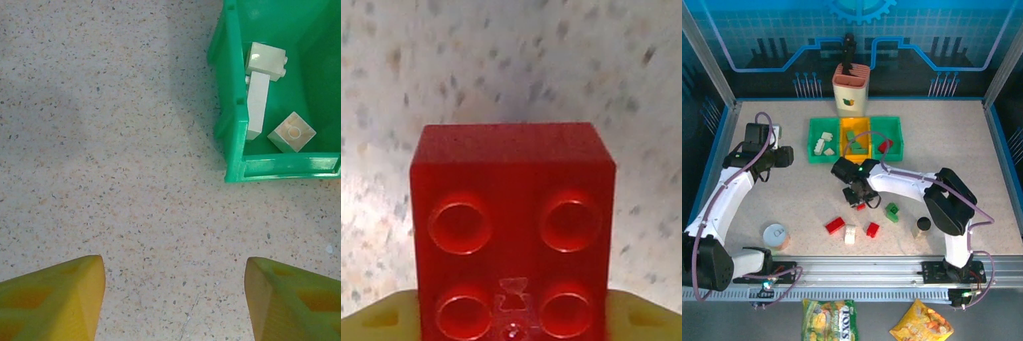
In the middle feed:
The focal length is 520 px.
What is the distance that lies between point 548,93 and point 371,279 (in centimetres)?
6.6

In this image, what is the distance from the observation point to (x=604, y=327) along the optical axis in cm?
8.2

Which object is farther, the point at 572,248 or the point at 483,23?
the point at 483,23

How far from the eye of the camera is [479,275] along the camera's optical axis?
0.269 ft

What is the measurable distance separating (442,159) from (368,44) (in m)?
0.051

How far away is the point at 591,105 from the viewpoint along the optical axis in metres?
0.119

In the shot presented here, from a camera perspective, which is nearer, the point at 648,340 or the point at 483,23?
the point at 648,340

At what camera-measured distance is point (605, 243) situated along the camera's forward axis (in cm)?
8.2

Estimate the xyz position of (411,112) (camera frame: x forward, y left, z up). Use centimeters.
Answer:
(12.0, 2.3, 1.4)

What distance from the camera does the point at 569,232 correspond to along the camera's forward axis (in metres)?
0.080

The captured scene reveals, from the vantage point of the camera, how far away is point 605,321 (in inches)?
3.22

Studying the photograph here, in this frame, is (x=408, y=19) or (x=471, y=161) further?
(x=408, y=19)

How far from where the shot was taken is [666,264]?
0.437ft

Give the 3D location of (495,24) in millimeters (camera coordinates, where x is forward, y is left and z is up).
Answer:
(113, 4, 32)

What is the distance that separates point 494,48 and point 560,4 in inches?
0.69

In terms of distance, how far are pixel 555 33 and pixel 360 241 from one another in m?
0.070

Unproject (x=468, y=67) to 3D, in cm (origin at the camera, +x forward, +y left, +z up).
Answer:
(11.7, 1.0, 2.4)

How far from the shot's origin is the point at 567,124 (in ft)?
0.313

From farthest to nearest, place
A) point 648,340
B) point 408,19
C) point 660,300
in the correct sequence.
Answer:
point 660,300 > point 408,19 > point 648,340

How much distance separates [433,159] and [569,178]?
0.021 meters

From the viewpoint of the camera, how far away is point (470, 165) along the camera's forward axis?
7.7cm

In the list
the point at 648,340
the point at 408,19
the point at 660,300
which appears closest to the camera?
the point at 648,340

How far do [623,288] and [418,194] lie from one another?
0.076 metres
